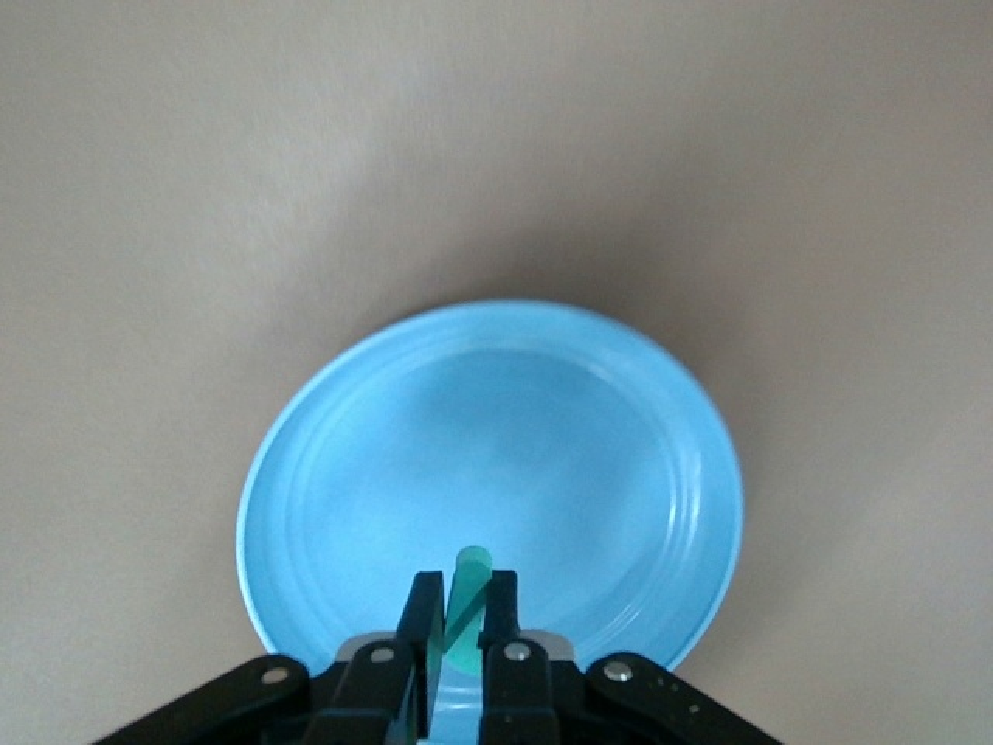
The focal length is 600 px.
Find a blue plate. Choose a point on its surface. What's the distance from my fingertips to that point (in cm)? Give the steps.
Where the fingertips would meet: pixel (463, 606), depth ≈ 16.4 cm
Blue plate: pixel (529, 430), depth ≈ 24.3 cm
Ahead = object depth - fingertip depth = 24.3 - 16.4 = 7.9 cm
Right of the fingertips ≈ 2.2 cm
Down from the fingertips ≈ -4.1 cm
Total distance = √(ahead² + right² + down²) = √(7.9² + 2.2² + (-4.1)²) = 9.2 cm
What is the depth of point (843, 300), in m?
0.253
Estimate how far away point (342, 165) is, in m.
0.215
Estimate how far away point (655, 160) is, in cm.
22.9
